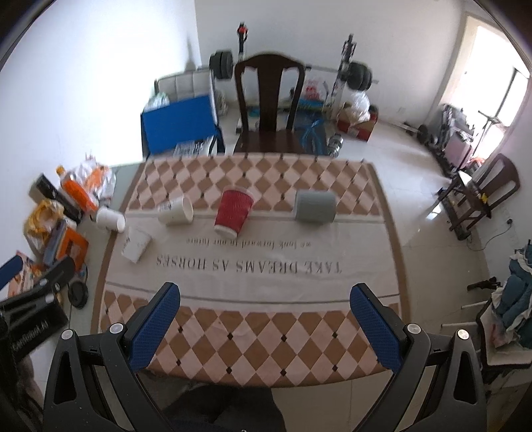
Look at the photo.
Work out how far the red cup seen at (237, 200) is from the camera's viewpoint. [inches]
20.0 in
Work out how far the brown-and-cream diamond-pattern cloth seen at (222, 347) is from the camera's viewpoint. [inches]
15.9 in
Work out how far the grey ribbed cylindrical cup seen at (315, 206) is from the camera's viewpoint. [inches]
19.9 in
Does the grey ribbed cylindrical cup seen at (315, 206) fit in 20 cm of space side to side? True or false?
true
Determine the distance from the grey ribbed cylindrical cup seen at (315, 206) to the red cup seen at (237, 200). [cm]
19.6 cm
